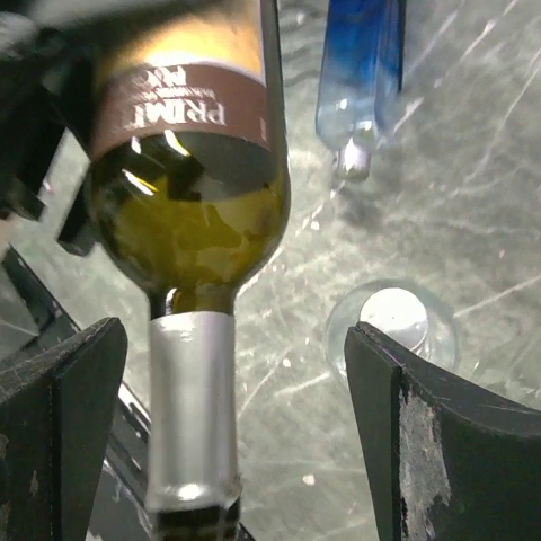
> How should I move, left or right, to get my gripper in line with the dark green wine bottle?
In the photo, the dark green wine bottle is found to the left of the gripper.
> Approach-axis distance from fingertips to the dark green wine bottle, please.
The gripper's remaining advance to be level with the dark green wine bottle is 3.6 centimeters.
